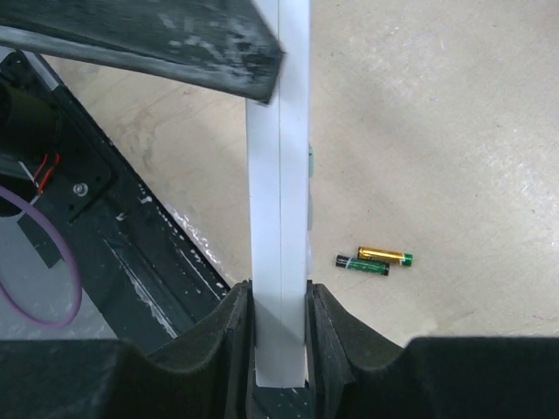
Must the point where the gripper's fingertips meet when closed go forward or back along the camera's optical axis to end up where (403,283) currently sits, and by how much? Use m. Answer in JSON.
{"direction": "forward", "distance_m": 0.157}

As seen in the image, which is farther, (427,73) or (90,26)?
(427,73)

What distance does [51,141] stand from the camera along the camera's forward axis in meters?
0.39

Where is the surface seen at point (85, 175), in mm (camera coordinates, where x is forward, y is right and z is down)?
(380, -194, -34)

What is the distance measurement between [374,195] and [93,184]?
27.0 centimetres

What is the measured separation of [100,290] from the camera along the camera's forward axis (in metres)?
0.37

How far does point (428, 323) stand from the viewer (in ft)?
0.97

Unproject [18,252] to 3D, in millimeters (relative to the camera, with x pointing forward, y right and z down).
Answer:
(395, -271, 45)

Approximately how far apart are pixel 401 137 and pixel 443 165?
0.135ft

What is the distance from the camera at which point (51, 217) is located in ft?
1.27

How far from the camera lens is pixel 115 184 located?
379 millimetres

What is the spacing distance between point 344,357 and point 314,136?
28.3 cm

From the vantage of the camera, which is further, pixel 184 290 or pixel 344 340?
pixel 184 290

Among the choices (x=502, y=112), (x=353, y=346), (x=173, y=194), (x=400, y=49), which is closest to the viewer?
(x=353, y=346)

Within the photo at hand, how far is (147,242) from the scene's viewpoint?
36.4 centimetres

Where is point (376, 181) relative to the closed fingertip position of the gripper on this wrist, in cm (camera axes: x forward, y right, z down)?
(17.1, 8.0, -5.2)

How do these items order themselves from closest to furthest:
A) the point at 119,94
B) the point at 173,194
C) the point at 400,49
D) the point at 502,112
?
the point at 502,112 → the point at 400,49 → the point at 173,194 → the point at 119,94

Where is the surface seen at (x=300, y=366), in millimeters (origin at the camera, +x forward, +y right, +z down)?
(132, 7, 55)

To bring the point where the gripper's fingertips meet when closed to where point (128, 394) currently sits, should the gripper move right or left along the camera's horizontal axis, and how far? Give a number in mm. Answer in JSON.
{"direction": "left", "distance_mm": 16}

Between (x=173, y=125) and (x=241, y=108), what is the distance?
0.233 feet

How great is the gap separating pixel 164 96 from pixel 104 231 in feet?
0.48

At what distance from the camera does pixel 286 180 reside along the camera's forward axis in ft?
0.37

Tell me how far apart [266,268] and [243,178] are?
0.766ft

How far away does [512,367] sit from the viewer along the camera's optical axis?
0.03 m

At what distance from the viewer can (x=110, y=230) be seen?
1.223ft

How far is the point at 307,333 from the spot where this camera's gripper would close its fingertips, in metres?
0.03
